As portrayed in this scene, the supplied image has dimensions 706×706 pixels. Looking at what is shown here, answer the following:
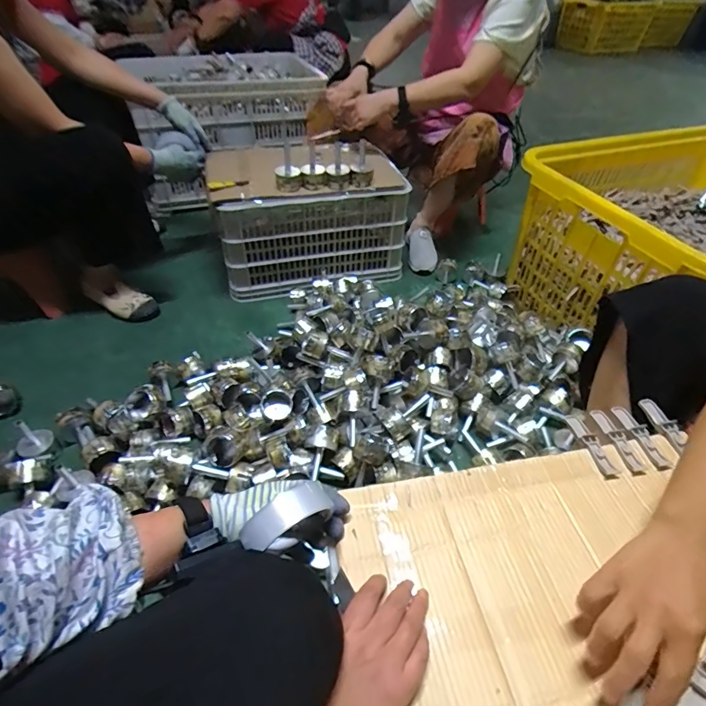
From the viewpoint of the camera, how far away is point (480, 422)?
88.3 cm

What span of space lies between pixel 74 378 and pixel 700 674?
131.3cm

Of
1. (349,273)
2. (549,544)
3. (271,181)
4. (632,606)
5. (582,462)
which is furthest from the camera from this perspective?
(349,273)

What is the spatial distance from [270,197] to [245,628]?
0.940 m

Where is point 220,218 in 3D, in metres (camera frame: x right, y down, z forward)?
(-0.328, -0.332, 1.052)

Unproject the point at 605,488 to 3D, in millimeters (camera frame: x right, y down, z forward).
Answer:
(309, 166, 519)

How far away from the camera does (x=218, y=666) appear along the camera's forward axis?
0.359 m

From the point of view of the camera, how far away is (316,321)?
1.010m

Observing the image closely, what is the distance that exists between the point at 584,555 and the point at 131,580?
1.491ft

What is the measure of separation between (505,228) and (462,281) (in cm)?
45.0

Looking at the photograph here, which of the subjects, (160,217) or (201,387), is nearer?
(201,387)

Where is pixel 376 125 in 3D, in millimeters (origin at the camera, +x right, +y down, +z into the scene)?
(65, -642, 1197)

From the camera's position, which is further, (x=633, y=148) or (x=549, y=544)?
(x=633, y=148)

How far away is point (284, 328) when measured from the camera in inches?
43.93

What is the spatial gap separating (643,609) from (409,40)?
1536mm

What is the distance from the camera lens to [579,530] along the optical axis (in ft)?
1.604

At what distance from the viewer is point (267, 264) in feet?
3.889

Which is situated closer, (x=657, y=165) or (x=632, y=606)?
(x=632, y=606)

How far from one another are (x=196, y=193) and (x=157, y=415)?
1013mm

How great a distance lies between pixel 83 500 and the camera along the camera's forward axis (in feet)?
1.232

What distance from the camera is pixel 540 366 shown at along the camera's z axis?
945mm

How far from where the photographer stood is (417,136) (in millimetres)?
1403

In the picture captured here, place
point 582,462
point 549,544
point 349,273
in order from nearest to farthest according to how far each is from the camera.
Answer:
point 549,544 → point 582,462 → point 349,273
